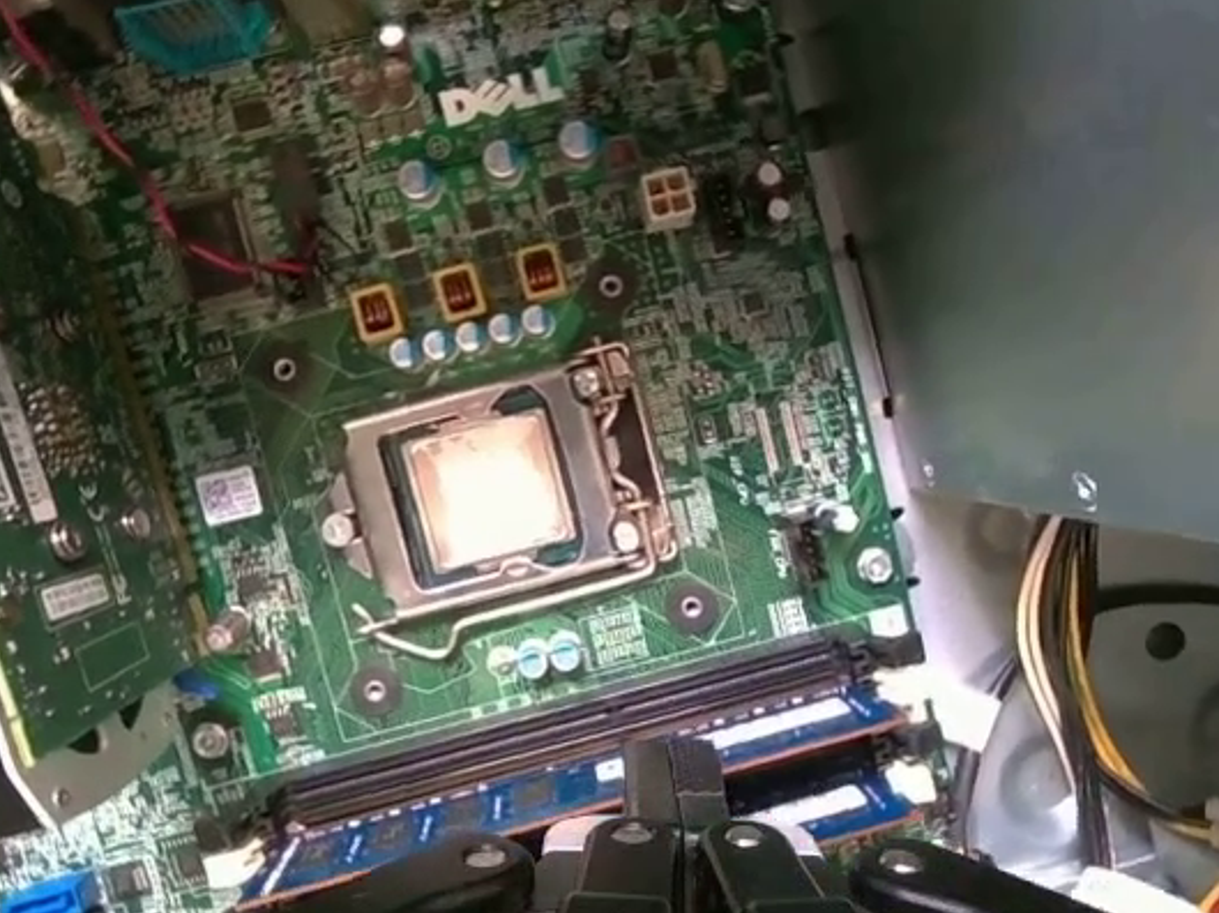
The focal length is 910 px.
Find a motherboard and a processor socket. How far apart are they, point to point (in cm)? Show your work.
Motherboard: at (374, 386), depth ~ 20.3 cm
Processor socket: at (496, 494), depth ~ 20.2 cm
Difference in the image plane ~ 3.7 cm
Depth difference = 20.3 - 20.2 = 0.1 cm
Distance = sqrt(difference in the image plane**2 + depth difference**2) = sqrt(3.7**2 + 0.1**2) = 3.7 cm
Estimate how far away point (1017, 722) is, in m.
0.226
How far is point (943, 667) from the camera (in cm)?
22.2
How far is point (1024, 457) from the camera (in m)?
0.162
